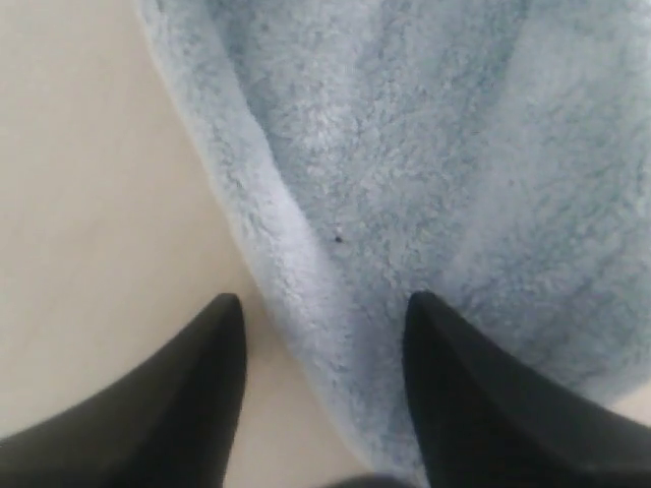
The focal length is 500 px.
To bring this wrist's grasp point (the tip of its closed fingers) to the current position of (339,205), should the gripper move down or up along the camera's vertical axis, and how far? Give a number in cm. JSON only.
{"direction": "up", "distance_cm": 3.6}

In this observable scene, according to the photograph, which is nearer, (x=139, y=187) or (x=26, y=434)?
(x=26, y=434)

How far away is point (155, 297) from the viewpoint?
12.0cm

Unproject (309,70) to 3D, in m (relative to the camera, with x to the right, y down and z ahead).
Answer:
(-0.003, -0.034, 0.113)

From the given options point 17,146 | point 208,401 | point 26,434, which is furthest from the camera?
point 17,146

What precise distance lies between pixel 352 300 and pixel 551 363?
4.5cm

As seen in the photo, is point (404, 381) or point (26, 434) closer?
point (26, 434)

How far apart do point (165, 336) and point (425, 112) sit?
3.26 inches

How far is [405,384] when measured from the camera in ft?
0.40

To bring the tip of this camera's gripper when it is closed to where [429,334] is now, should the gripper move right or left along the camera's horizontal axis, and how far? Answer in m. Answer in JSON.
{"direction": "right", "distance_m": 0.020}

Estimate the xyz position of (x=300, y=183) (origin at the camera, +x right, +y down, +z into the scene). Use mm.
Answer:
(-5, -9, 117)

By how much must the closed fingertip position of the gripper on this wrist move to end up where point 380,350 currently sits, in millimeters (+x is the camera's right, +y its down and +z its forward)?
(12, -1, -1)

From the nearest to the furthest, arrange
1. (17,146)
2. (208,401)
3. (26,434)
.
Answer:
(26,434) → (208,401) → (17,146)

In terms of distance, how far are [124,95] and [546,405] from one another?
0.343 ft

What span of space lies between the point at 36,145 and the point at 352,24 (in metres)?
0.08

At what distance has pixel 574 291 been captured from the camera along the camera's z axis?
10.5 cm

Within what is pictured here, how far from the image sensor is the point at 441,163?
4.77 inches

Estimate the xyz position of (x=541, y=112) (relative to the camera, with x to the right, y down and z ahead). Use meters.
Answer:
(0.047, -0.024, 0.110)

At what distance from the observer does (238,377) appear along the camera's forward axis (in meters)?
0.12

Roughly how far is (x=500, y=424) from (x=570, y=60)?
0.08 m

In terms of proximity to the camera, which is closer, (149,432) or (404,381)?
(149,432)

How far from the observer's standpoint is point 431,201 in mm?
121

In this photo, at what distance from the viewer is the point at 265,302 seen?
11.5 cm

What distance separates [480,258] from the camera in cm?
11.3

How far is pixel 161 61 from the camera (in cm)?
10.9

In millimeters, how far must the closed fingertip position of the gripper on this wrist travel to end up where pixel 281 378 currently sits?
16
